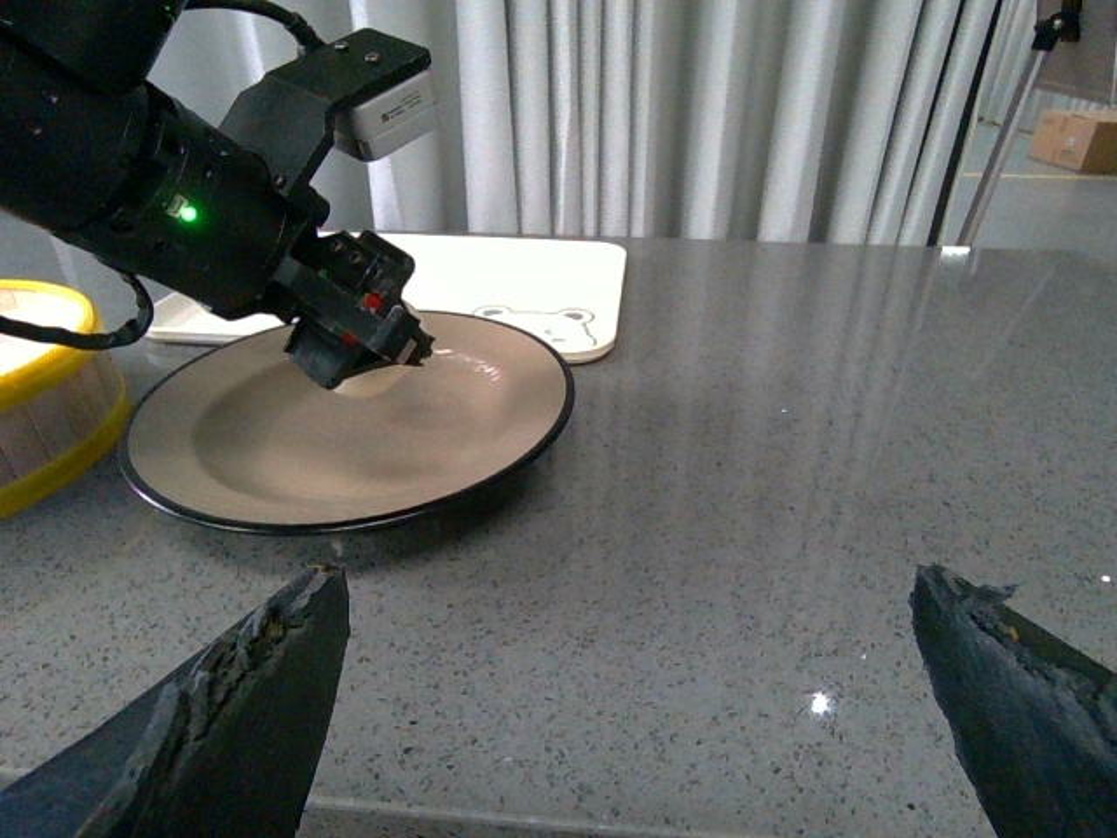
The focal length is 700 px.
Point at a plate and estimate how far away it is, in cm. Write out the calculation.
Position in the image: (264, 454)
Opposite edges: (121, 451), (572, 399)
Span in the image = √((572 − 121)² + (451 − 399)²) = 454 px
Physical span ≈ 21.1 cm
Depth = focal length × physical span / span in the image = 700 × 21.1 / 454 = 32.5 cm
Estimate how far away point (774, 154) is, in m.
0.743
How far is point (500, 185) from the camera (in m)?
0.782
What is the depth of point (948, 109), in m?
0.688
